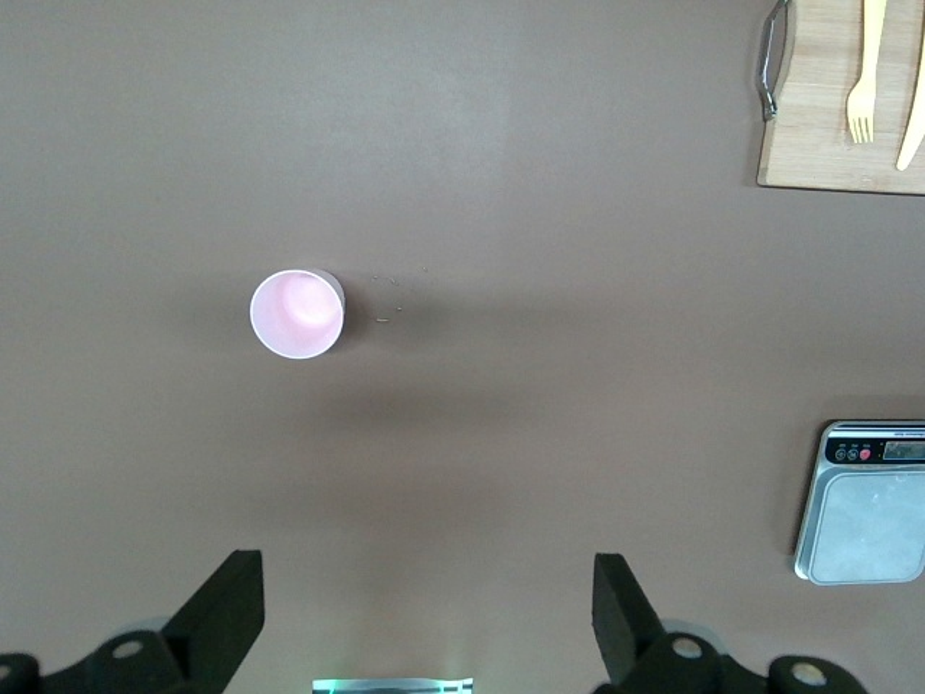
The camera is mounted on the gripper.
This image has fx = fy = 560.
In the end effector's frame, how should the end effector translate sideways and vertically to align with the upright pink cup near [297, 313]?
15.5 centimeters to the left, 6.8 centimeters up
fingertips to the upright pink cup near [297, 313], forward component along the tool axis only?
about 38.4 centimeters
